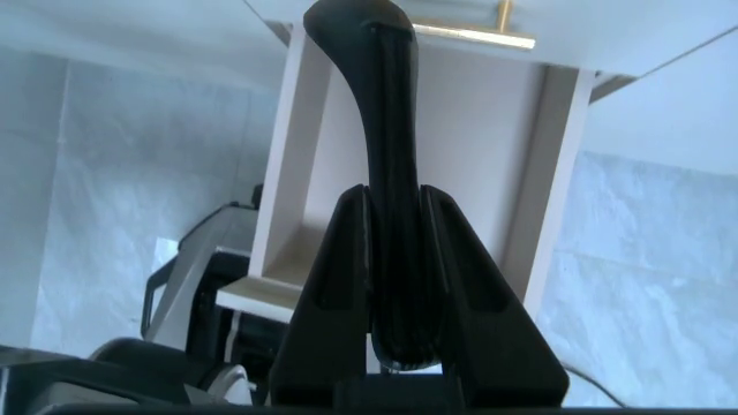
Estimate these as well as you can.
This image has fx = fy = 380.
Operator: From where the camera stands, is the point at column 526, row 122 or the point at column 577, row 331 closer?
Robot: point at column 526, row 122
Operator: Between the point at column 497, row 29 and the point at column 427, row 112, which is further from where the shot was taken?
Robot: point at column 427, row 112
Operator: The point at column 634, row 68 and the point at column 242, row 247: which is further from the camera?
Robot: point at column 242, row 247
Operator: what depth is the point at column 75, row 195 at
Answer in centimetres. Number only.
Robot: 114.4
